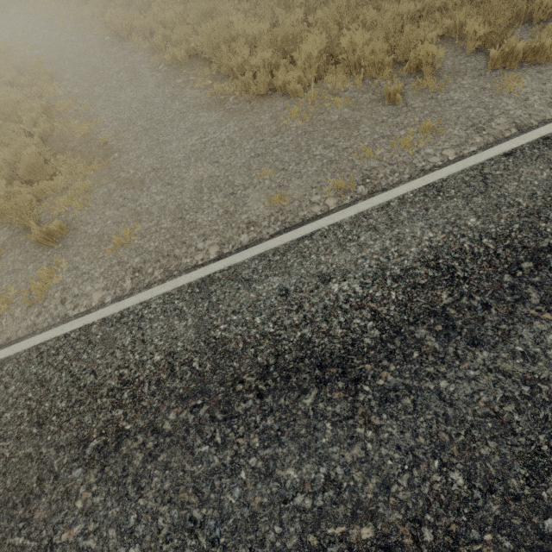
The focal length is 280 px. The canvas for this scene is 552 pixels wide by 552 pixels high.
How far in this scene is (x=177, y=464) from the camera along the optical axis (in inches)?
110

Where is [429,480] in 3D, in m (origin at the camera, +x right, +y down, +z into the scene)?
(1.30, 1.74, 2.35)

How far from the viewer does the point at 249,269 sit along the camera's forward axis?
3848 millimetres

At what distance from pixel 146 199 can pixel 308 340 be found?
13.7 feet

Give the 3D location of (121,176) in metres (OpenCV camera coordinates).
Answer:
(-3.28, -2.11, 5.85)

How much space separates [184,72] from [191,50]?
0.95 metres

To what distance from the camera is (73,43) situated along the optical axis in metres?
11.0

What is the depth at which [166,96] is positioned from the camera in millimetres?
7449

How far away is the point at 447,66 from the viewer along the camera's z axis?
5.33 meters

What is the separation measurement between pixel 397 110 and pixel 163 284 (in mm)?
5070

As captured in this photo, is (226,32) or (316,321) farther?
(226,32)

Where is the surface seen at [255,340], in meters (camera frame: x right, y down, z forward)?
(-0.24, 0.77, 3.29)

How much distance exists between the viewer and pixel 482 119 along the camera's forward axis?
452cm

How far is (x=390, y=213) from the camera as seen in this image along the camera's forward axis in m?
3.81

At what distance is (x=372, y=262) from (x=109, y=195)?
17.3ft

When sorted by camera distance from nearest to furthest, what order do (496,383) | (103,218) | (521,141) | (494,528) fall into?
(494,528) < (496,383) < (521,141) < (103,218)

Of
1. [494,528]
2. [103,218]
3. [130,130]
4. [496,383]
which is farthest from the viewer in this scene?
[130,130]

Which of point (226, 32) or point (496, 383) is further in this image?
point (226, 32)

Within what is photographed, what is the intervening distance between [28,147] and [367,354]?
9.14 meters

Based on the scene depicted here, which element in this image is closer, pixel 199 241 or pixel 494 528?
pixel 494 528

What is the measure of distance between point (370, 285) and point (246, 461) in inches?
91.1

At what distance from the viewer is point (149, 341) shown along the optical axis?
360cm

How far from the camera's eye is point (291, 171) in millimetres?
4848
